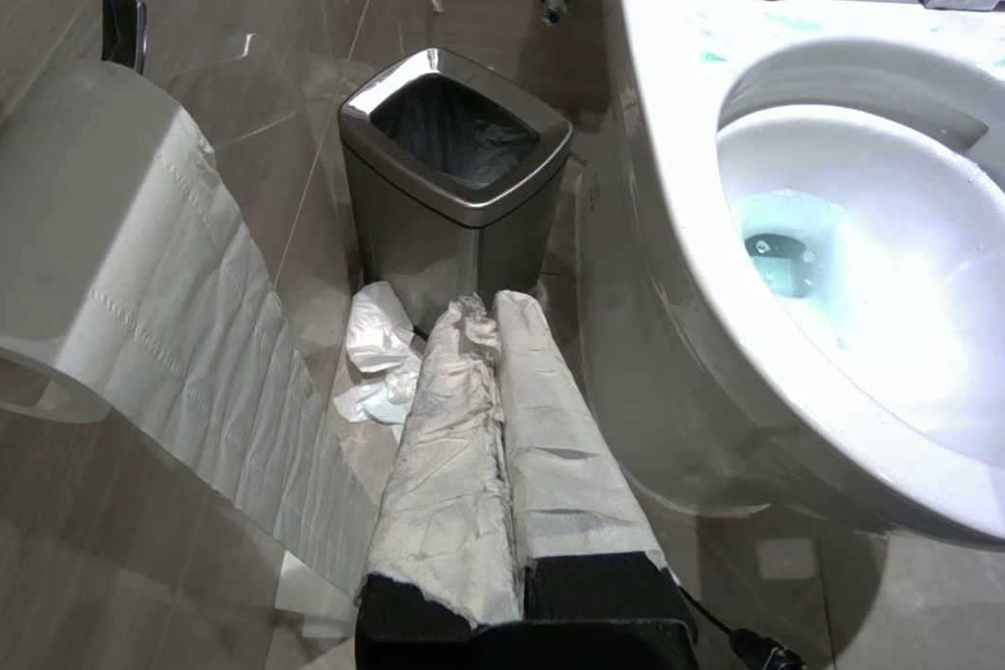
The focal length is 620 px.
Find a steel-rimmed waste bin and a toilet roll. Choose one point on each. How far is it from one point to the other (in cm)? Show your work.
Steel-rimmed waste bin: at (452, 139), depth ≈ 76.3 cm
Toilet roll: at (88, 275), depth ≈ 16.4 cm
Offset across the image ≈ 27.1 cm
Depth offset = 76.3 - 16.4 = 59.9 cm
Distance = sqrt(offset across the image^2 + depth offset^2) = sqrt(27.1^2 + 59.9^2) = 65.7 cm
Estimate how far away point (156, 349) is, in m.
0.19
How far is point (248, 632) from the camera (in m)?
0.60
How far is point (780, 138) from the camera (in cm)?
59.6
